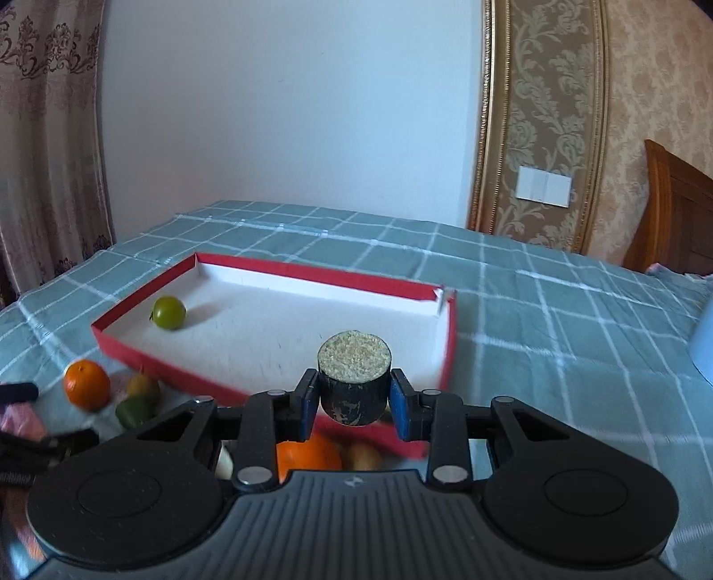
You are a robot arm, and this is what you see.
distance from camera to the dark cut cylinder	12cm.
the dark cut cylinder len	4cm.
the dark cut cylinder grasp width	3cm.
